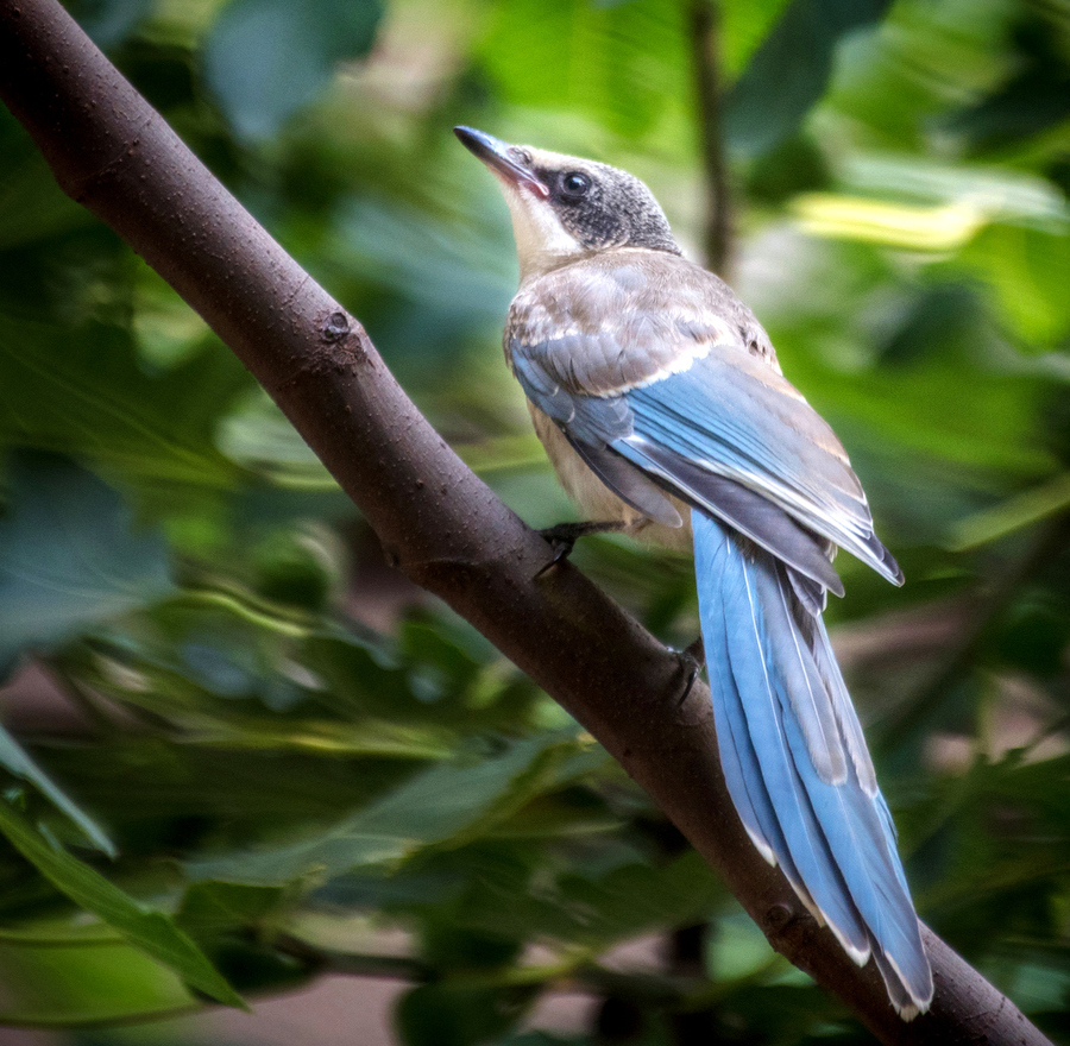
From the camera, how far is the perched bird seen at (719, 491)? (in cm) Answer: ~45.8 centimetres.
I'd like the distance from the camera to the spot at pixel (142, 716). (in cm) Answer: ~52.7 centimetres.
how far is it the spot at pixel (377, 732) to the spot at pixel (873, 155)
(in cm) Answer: ~27.0 centimetres.
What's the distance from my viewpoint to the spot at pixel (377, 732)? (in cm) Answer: ~51.9 centimetres.
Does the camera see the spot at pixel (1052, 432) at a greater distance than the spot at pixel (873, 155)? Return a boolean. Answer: False
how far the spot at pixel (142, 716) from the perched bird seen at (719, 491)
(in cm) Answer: ~18.3 centimetres.
